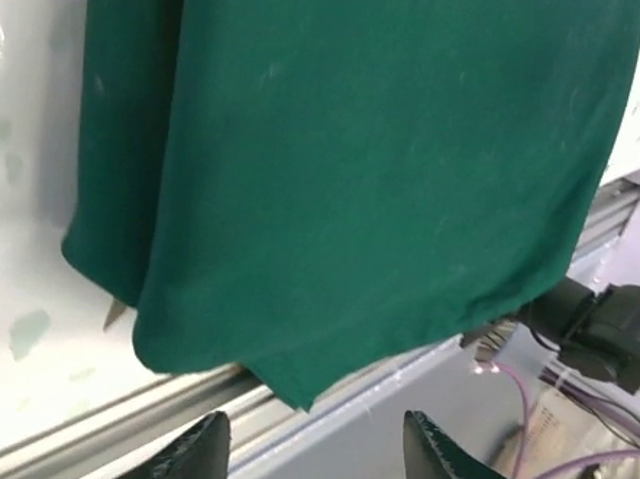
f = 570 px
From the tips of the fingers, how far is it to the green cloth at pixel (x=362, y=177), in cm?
roughly 9.5 centimeters
